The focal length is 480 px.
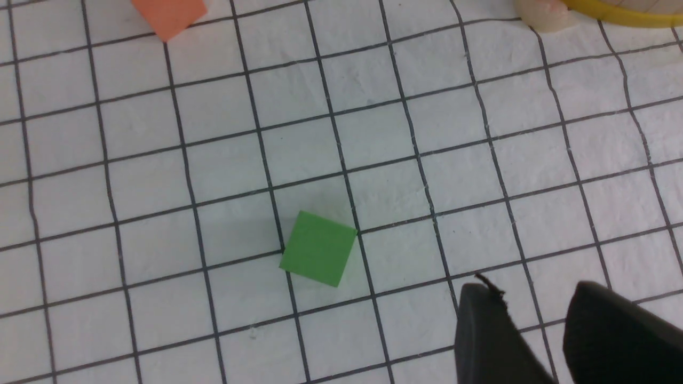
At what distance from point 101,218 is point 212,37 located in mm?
139

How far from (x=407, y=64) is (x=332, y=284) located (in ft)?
0.519

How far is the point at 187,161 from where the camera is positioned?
31.1 centimetres

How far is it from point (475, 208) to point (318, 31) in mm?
159

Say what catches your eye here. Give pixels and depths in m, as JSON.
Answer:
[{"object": "white cloth", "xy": [479, 160], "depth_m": 0.316}]

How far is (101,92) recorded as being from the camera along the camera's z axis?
0.319 metres

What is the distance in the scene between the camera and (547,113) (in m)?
0.324

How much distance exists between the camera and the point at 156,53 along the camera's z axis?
324 millimetres

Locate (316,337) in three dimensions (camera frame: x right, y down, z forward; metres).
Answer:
(-0.017, 0.084, 0.292)

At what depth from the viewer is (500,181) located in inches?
12.36

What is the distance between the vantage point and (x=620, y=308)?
0.099 meters

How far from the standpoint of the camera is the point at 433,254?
30.4 cm

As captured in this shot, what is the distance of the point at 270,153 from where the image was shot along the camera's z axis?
31.3 cm

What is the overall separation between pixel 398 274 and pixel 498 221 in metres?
0.073

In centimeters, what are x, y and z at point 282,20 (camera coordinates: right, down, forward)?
(-4.3, -12.2, 33.0)
